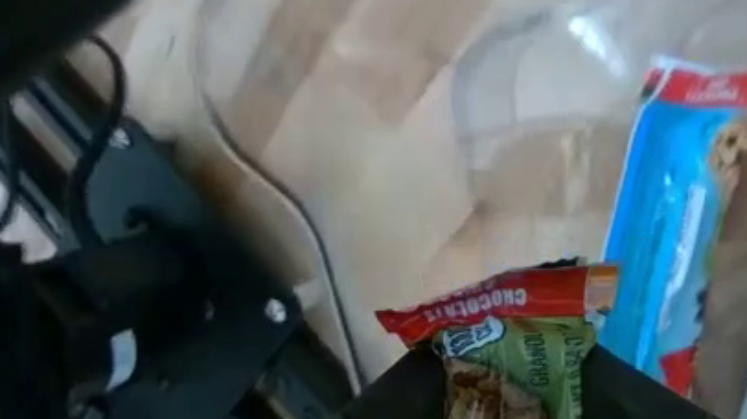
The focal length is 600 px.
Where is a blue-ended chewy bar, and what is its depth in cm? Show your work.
Pixel: (690, 147)
Edge pixels: (615, 205), (719, 231)
Apparent size = sqrt((719 - 615)^2 + (231 - 205)^2) = 107 px
Physical size ≈ 3.0 cm
Depth = focal length * physical size / apparent size = 600 * 3.0 / 107 = 16.8 cm
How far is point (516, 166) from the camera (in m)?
0.217
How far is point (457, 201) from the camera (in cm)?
23.1
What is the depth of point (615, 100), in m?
0.197
